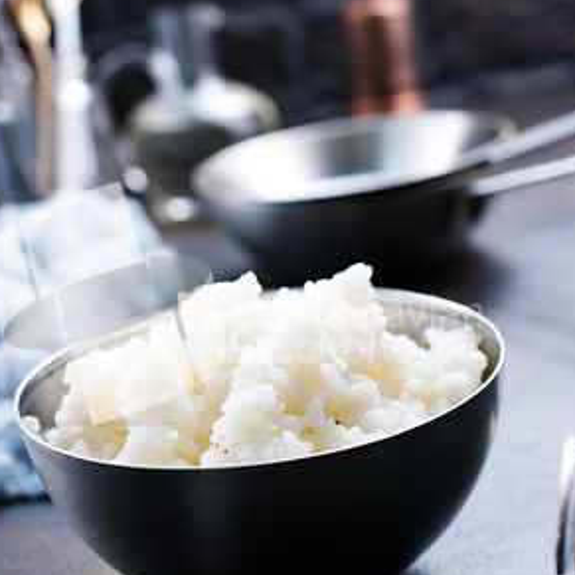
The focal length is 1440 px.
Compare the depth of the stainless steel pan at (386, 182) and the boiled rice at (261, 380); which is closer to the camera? the boiled rice
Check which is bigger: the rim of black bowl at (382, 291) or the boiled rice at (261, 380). the rim of black bowl
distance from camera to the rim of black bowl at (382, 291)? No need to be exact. roughly 43 centimetres
